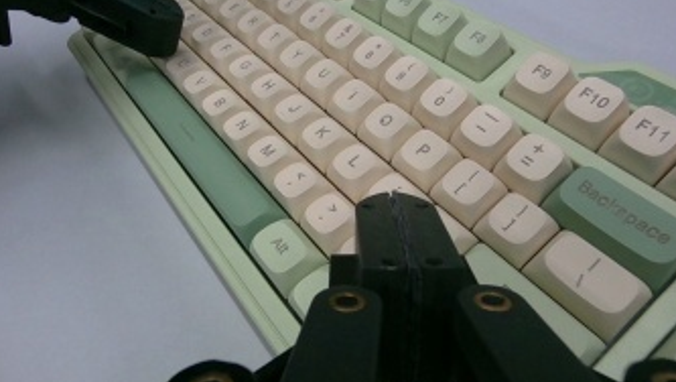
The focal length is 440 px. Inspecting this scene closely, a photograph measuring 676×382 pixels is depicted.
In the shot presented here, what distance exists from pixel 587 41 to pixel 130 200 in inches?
8.72

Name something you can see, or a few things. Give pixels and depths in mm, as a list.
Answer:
- keyboard [654,96]: 138 mm
- Backspace key [624,226]: 114 mm

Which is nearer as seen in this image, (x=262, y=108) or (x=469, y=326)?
(x=469, y=326)

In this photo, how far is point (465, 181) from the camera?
0.445 feet

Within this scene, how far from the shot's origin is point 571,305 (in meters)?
0.111

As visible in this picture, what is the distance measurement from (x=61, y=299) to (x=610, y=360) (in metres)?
0.196

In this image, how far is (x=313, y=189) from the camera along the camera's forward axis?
0.488 feet

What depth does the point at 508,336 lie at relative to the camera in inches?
2.32

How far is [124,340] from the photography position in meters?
0.166

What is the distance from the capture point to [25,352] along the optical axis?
0.564ft

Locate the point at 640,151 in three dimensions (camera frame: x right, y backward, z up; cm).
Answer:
(8.6, -12.2, 1.1)

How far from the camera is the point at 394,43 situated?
0.594ft

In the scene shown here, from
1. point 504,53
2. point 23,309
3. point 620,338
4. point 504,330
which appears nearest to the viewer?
point 504,330

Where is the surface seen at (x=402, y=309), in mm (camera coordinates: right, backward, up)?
(11, -74, -20)

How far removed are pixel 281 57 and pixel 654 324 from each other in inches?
6.33

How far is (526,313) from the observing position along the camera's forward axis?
2.54 inches

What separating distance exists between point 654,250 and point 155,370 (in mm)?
160
